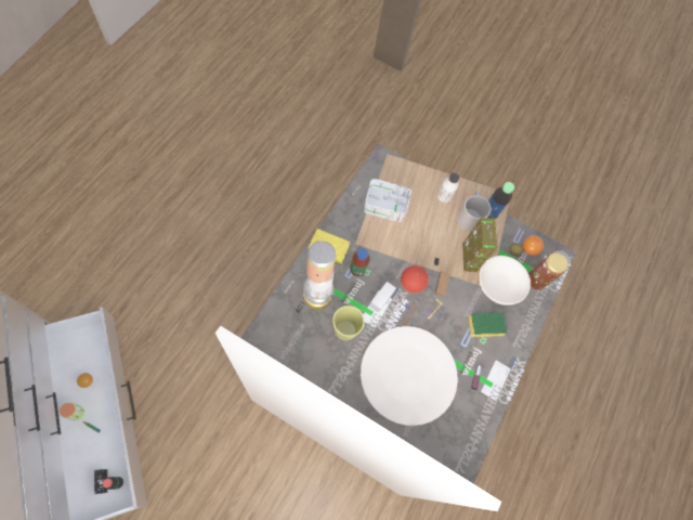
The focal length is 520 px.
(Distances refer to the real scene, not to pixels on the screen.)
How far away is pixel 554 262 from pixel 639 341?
1.440 m

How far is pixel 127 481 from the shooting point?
6.809 ft

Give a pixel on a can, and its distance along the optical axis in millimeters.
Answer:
(321,261), 1199 millimeters

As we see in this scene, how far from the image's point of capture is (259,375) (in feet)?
4.679

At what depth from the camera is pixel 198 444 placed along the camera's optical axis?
2170 mm

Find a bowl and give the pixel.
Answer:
[505,280]

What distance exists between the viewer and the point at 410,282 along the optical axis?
1.469m

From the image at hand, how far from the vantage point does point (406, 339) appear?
1460 mm

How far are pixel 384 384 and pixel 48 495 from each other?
125.6cm

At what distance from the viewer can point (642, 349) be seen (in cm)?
252.3

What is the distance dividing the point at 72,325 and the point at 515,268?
1.849 meters

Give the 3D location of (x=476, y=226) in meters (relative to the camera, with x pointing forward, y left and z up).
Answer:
(1.474, -0.372, 0.094)

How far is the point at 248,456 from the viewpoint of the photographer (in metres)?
2.170

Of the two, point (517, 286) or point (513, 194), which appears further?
point (513, 194)

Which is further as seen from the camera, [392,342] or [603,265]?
[603,265]

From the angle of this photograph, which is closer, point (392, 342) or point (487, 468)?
point (392, 342)

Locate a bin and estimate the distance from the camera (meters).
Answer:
(387, 200), 1.637 meters

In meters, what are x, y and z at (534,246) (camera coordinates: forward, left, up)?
(1.568, -0.570, 0.041)

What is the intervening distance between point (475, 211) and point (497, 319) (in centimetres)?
36.3

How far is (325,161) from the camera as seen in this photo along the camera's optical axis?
109.14 inches

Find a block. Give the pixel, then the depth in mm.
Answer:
(382, 297), 1470 mm
